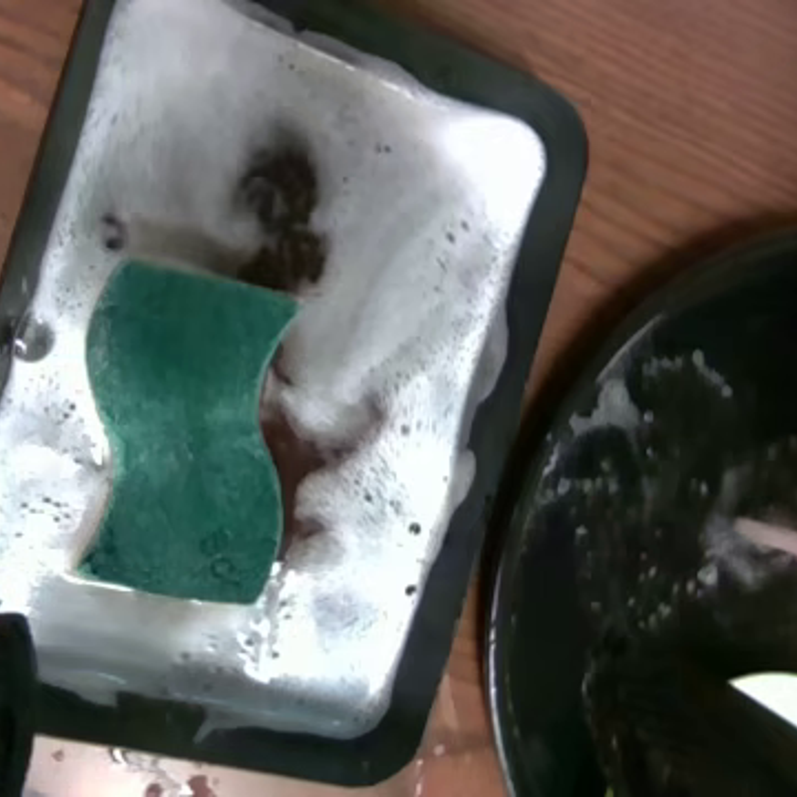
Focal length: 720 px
end effector lateral offset to the dark-rimmed rectangular tray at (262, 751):
2cm to the left
the sponge left or right of hand:
Left
Image up/down needed from the gripper's centerline for the dark-rimmed rectangular tray:
Down
tool tip to the sponge along axis:
15cm
